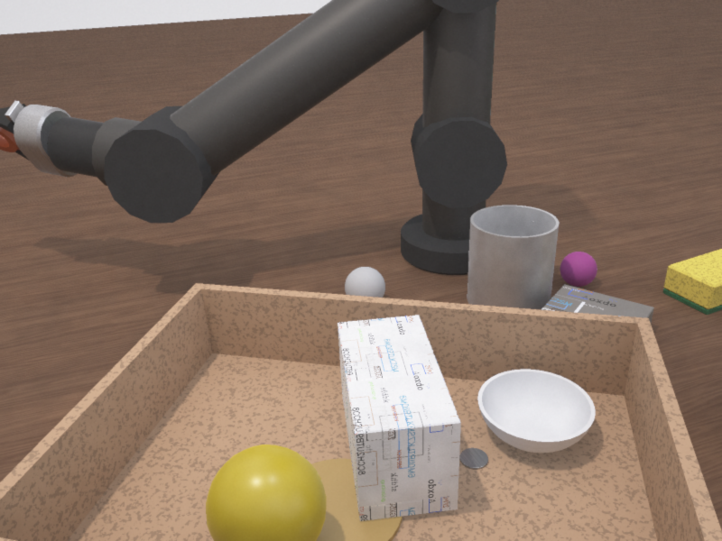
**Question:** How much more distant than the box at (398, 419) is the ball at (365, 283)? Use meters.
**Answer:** ~0.268 meters.

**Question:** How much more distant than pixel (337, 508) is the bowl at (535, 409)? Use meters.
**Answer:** ~0.084 meters.

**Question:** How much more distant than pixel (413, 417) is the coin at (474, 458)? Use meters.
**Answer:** ~0.075 meters.

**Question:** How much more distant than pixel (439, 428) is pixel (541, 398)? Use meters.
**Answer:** ~0.125 meters.

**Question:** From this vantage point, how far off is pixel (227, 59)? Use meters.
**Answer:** ~2.509 meters.

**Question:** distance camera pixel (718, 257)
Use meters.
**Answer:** ~0.685 meters.

